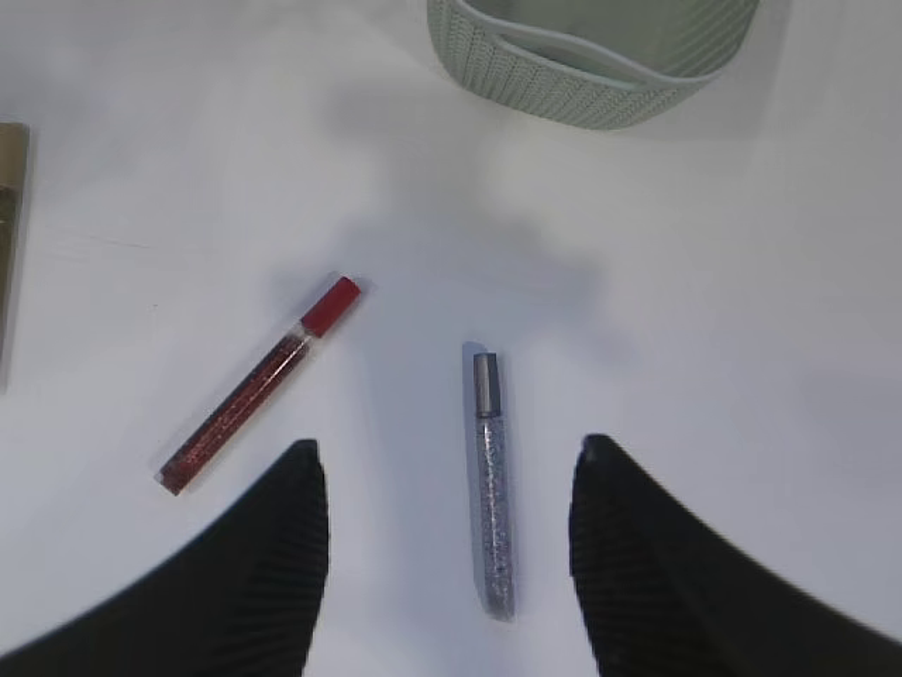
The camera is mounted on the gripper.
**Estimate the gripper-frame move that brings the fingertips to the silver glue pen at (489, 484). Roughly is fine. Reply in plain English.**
It needs 2 centimetres to the right, 15 centimetres down and 18 centimetres forward.

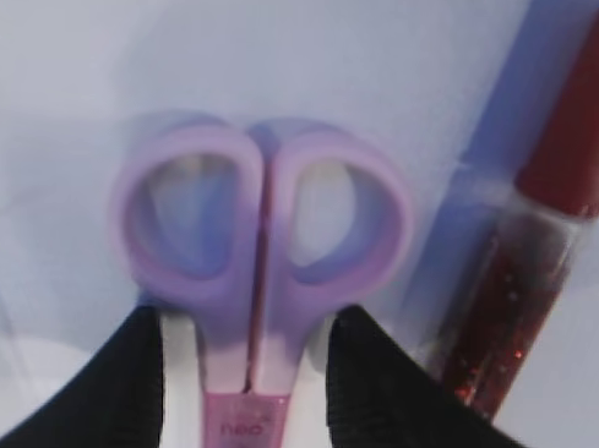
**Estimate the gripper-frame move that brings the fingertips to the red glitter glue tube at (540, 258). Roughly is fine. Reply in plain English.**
It needs 5 centimetres to the right, 2 centimetres up and 1 centimetre back.

